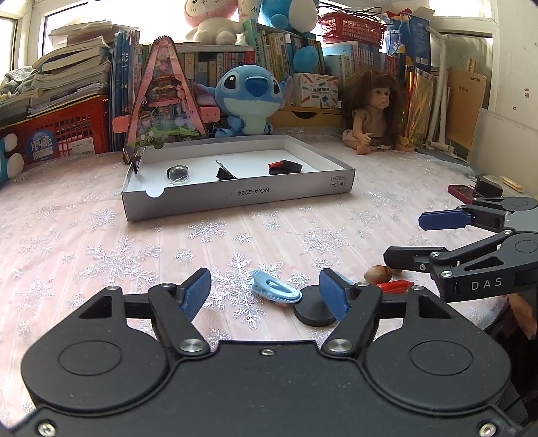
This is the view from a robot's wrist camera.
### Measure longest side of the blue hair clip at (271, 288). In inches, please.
1.4 inches

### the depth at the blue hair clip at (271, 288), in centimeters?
17.1 centimeters

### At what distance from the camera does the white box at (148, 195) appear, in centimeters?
24.3 centimeters

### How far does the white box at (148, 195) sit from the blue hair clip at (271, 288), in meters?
0.163 meters

